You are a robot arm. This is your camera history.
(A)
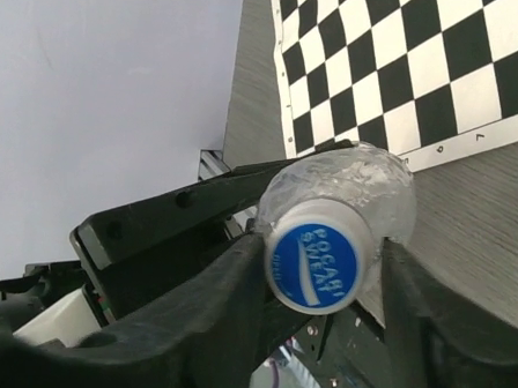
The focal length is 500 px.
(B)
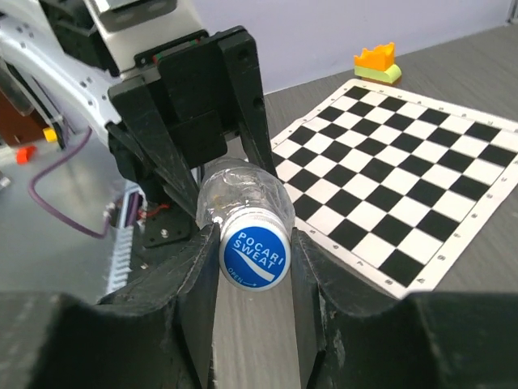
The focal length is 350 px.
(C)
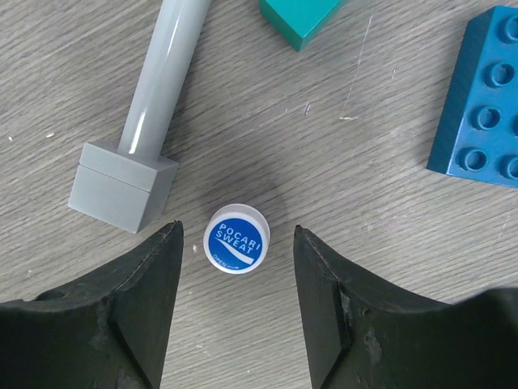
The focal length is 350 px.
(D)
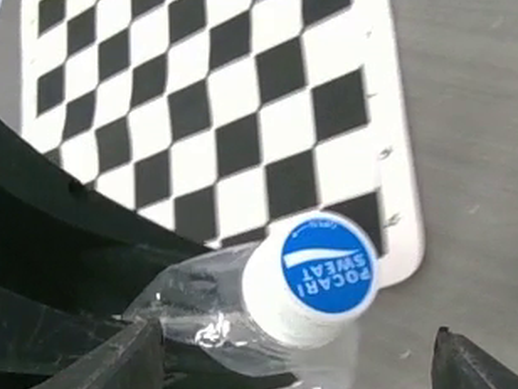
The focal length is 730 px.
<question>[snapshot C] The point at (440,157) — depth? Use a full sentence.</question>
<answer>The point at (440,157) has a depth from the camera of 149 mm.</answer>
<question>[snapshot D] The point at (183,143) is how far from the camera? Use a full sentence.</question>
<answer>The distance from the camera to the point at (183,143) is 485 mm.</answer>
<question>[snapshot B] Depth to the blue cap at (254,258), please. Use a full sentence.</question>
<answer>The blue cap at (254,258) has a depth from the camera of 141 mm.</answer>
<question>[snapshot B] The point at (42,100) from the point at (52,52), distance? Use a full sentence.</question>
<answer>From the point at (42,100) to the point at (52,52) it is 355 mm.</answer>
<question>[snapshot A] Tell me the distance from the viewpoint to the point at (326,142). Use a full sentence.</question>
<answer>Looking through the camera, the point at (326,142) is about 472 mm away.</answer>
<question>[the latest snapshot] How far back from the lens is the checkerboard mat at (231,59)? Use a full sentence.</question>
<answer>The camera is separated from the checkerboard mat at (231,59) by 476 mm.</answer>
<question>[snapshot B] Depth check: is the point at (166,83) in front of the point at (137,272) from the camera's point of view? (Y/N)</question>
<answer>Y</answer>
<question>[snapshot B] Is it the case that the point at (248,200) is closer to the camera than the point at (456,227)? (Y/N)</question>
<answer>Y</answer>
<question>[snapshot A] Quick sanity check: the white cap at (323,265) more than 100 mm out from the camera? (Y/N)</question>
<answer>Y</answer>
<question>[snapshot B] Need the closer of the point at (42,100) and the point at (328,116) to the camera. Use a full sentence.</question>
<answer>Measured from the camera, the closer of the point at (42,100) and the point at (328,116) is the point at (328,116).</answer>
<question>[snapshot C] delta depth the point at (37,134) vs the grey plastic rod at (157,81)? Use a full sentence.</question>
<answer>How much farther the point at (37,134) is than the grey plastic rod at (157,81) from the camera: 32 mm.</answer>
